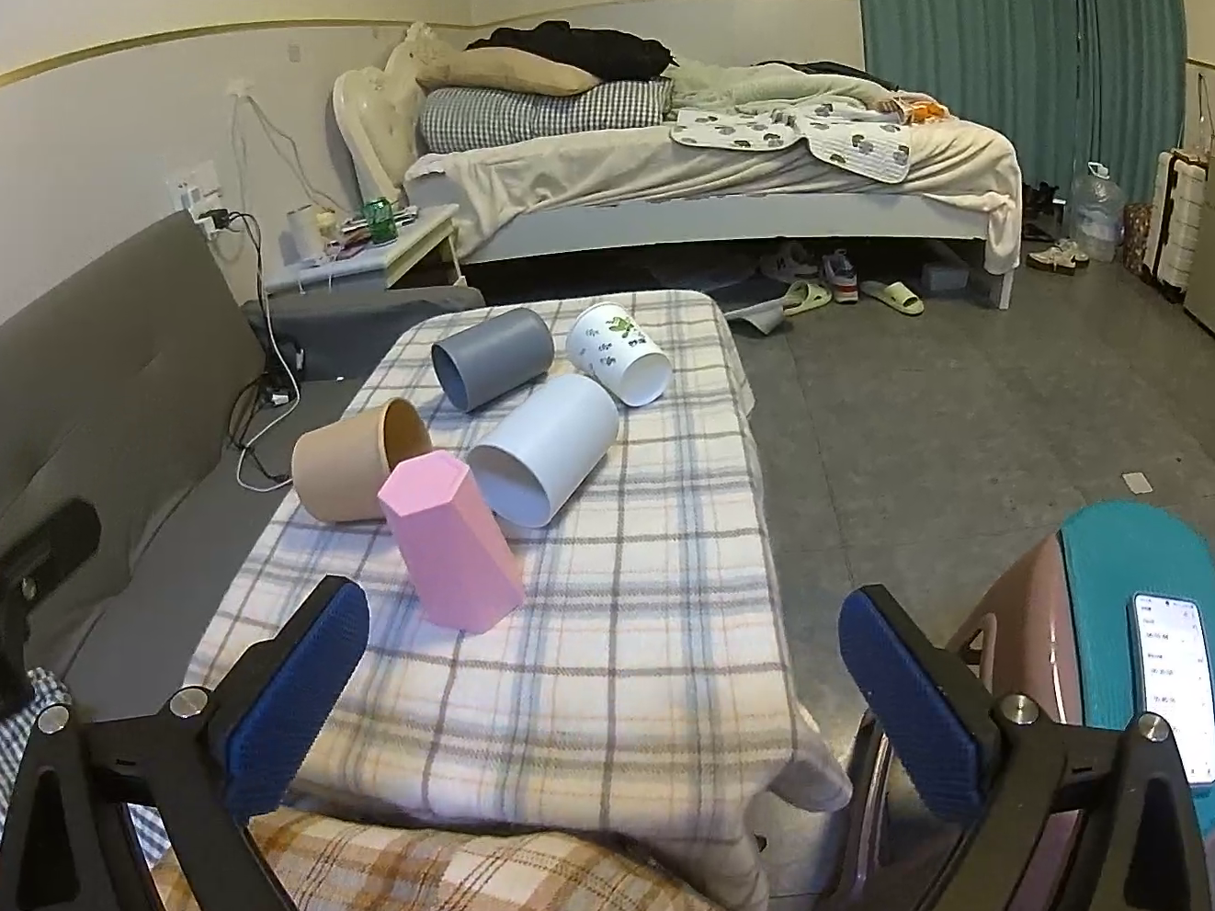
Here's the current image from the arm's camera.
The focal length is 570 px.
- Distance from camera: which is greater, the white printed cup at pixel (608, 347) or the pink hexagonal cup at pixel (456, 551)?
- the white printed cup
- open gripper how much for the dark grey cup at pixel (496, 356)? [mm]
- 66 mm
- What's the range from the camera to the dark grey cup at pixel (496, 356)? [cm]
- 50 cm
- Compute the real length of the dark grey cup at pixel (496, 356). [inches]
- 5 in
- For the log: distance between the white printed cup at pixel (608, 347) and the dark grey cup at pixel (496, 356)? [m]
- 0.10 m
